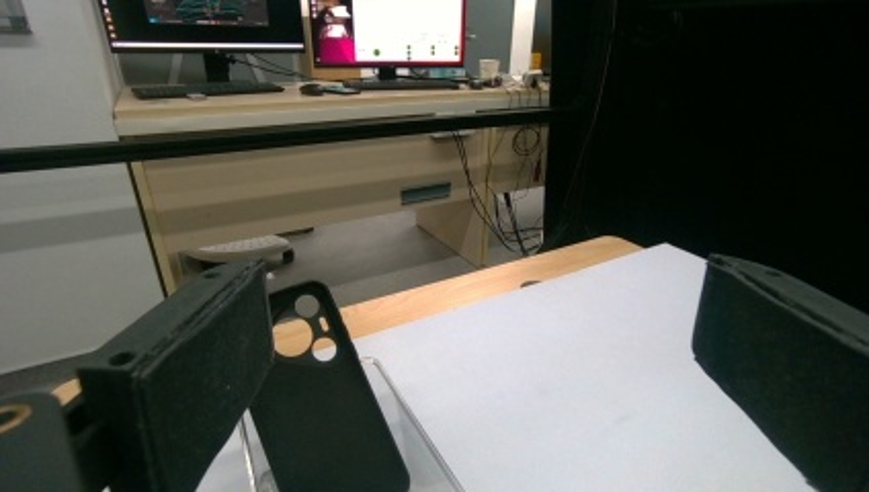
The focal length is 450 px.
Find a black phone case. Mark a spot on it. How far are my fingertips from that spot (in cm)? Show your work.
Where the fingertips would meet: at (473, 275), depth ≈ 11.4 cm
Black phone case: at (330, 447), depth ≈ 29.6 cm
Ahead = object depth − fingertip depth = 29.6 − 11.4 = 18.2 cm
Right of the fingertips ≈ -8.0 cm
Down from the fingertips ≈ 12.8 cm
Total distance = √(ahead² + right² + down²) = √(18.2² + (-8.0)² + 12.8²) = 23.6 cm
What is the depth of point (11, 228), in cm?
109.0
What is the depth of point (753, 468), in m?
0.33
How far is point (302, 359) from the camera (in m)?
0.31
